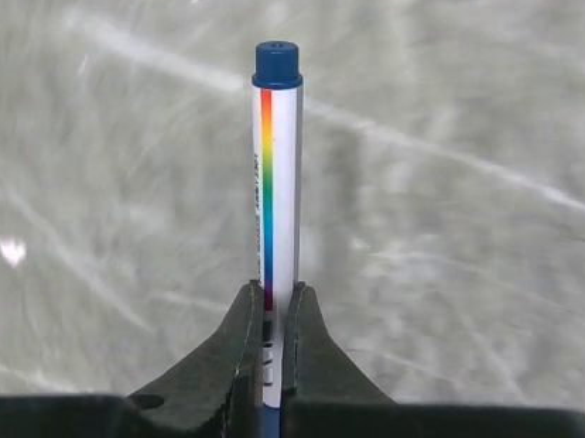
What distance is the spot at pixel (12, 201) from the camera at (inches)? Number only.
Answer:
7.4
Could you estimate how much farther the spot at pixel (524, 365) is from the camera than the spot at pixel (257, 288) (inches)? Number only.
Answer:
2.2
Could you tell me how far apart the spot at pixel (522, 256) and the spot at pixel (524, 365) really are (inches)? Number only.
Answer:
1.7
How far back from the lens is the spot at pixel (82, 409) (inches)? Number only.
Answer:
1.3
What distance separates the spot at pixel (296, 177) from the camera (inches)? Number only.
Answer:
4.9
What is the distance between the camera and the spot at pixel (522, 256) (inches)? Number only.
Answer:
7.4
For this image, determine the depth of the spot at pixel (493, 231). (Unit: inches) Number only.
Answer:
7.3
